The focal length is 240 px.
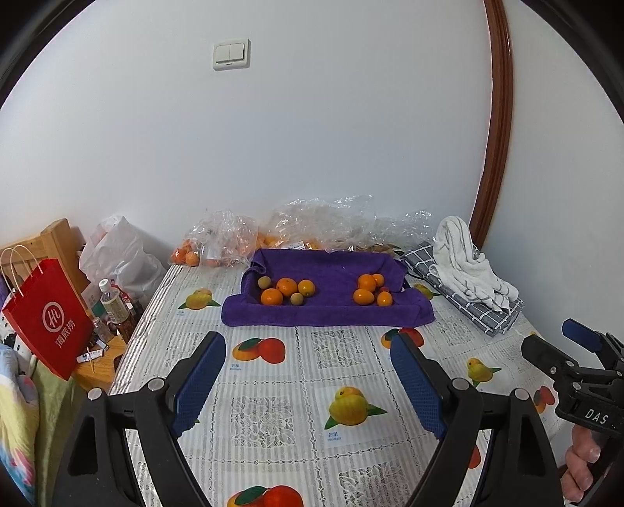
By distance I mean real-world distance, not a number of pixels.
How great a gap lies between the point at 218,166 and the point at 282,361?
490mm

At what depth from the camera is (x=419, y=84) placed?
1.475ft

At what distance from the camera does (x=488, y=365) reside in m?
0.322

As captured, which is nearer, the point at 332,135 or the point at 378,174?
the point at 332,135

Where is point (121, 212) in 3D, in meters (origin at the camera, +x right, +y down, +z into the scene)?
(-0.583, -0.179, 0.559)

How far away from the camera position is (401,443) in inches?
8.94

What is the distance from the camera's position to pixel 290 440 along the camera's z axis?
23.4 centimetres

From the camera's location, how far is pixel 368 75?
439 mm

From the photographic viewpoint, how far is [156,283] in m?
0.587

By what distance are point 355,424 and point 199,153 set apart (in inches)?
25.73

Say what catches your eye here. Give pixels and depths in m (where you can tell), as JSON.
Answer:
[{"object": "red paper bag", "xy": [46, 312]}, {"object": "purple towel", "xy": [332, 273], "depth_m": 0.549}, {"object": "white towel", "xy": [468, 265], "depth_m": 0.461}]

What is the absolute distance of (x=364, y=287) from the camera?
471 mm

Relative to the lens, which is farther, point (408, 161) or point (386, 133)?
point (408, 161)

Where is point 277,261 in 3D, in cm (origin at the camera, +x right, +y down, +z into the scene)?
(-7.6, -2.1, 56.1)

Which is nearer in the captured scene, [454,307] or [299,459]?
[299,459]

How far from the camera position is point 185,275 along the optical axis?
50.8cm

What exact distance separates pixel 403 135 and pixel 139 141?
0.720 metres

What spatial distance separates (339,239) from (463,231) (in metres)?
0.321
